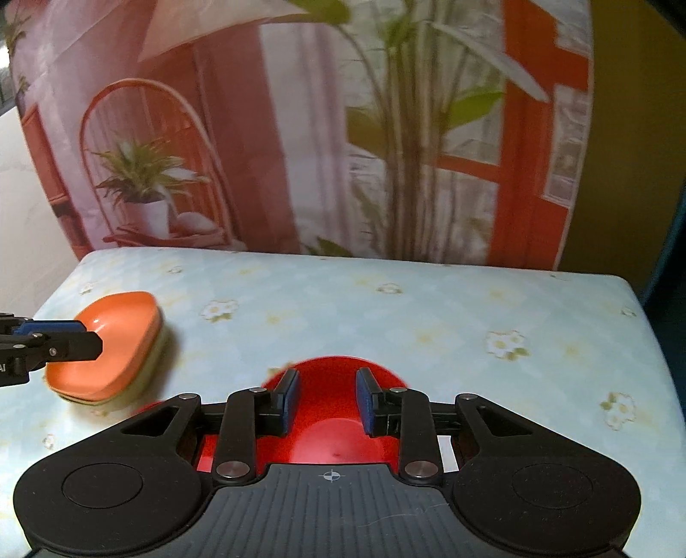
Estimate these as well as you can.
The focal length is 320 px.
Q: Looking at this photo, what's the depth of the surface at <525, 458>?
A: 5.3 cm.
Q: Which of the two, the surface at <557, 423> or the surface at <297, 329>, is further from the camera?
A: The surface at <297, 329>.
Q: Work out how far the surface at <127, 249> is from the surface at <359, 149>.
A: 47.4 cm.
